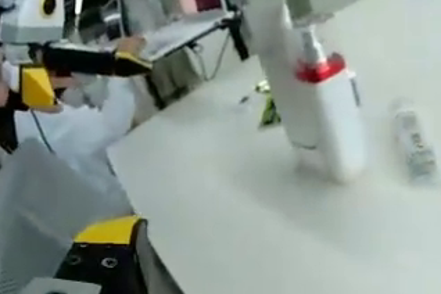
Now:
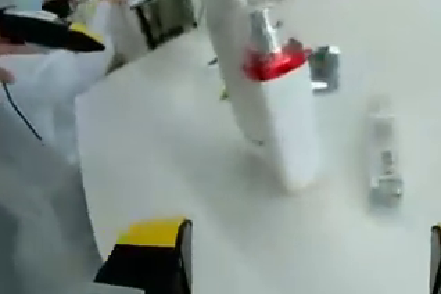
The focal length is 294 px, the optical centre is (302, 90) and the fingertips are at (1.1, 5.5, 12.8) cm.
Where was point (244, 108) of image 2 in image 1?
[294, 118]
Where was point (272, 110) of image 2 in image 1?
[325, 108]
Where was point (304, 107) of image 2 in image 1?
[347, 101]
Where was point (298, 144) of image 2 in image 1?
[348, 137]
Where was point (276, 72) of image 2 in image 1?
[328, 74]
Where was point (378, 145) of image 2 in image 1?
[407, 130]
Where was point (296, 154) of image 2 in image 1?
[347, 146]
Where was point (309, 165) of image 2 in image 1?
[359, 155]
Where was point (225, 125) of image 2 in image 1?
[267, 146]
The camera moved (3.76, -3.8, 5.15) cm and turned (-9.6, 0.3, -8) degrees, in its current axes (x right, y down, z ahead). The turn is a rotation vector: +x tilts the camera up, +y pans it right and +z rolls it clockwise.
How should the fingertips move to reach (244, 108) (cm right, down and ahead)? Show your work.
In image 1: (294, 118)
Lens distortion: small
With the camera's turn undone = (294, 118) rotated by (9.6, -0.3, 8) degrees = (292, 67)
Shift in x = 292 - 244 = 48 px
Pixels from centre = 292 - 302 = -10 px
Depth = (focal length × move right - pixels from centre × move ahead) / shift = (294 × 3.76 - (-10) × 5.15) / 48 = (1105.44 - (-51.5)) / 48 = 1156.94 / 48 = 24.1 cm
Right of the camera = (x - centre x) × depth / focal length = (244 - 302) × 24.1 / 294 = -4.8 cm
Down from the camera = (y - centre y) × depth / focal length = (108 - 90) × 24.1 / 294 = 1.5 cm
From the fingertips = (right, down, depth) - fingertips = (-4.8, 1.5, 24.1) - (1.1, 5.5, 12.8) = (-5.9, -4.0, 11.3) cm
Between the fingers? no
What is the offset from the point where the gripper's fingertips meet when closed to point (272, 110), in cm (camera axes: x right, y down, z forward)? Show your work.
In image 1: (325, 108)
Lens distortion: small
With the camera's turn undone = (325, 108) rotated by (9.6, -0.3, 8) degrees = (324, 62)
Shift in x = 324 - 272 = 52 px
Pixels from centre = 324 - 302 = 22 px
Depth = (focal length × move right - pixels from centre × move ahead) / shift = (294 × 3.76 - 22 × 5.15) / 52 = (1105.44 - 113.3) / 52 = 992.14 / 52 = 19.1 cm
Right of the camera = (x - centre x) × depth / focal length = (272 - 302) × 19.1 / 294 = -1.9 cm
Down from the camera = (y - centre y) × depth / focal length = (110 - 90) × 19.1 / 294 = 1.3 cm
From the fingertips = (right, down, depth) - fingertips = (-1.9, 1.3, 19.1) - (1.1, 5.5, 12.8) = (-3.0, -4.2, 6.3) cm
Between the fingers? no
